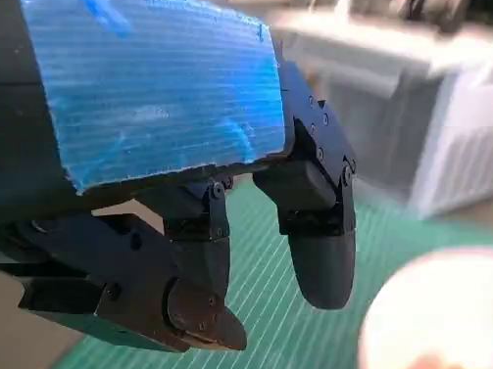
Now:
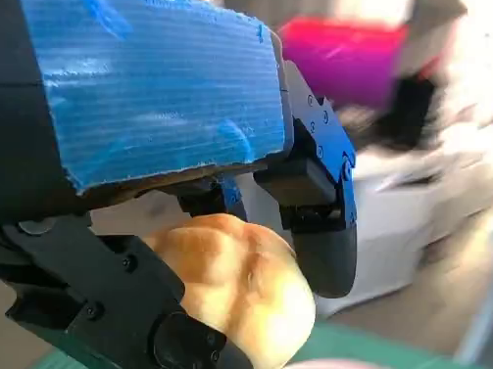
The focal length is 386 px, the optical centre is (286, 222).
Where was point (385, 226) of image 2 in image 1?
[481, 123]
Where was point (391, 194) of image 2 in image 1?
[488, 87]
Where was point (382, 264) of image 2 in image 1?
[477, 167]
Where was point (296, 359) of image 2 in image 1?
[415, 258]
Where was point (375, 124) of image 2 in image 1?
[471, 1]
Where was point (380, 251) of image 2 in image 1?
[475, 152]
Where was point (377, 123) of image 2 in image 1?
out of view
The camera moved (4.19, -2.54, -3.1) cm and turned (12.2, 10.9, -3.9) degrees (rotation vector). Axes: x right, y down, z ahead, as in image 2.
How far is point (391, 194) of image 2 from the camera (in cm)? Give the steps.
Same point in image 1: (488, 87)
Lens distortion: small
Without the rotation = (488, 87) rotated by (-12.2, -10.9, 3.9) degrees = (400, 191)
Shift in x = 400 − 391 = 9 px, too small to triangulate
Depth by eye ≈ 160.9 cm
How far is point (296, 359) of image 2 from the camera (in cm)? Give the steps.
Same point in image 1: (415, 258)
Lens distortion: small
Without the rotation = (415, 258) rotated by (-12.2, -10.9, 3.9) degrees = (336, 347)
Shift in x = 336 − 296 = 40 px
Pixels from centre = 336 − 286 = 50 px
Depth = (focal length × move right − pixels from centre × move ahead) / shift = (386 × 4.19 − 50 × (-3.1)) / 40 = (1617.34 − (-155)) / 40 = 1772.34 / 40 = 44.3 cm
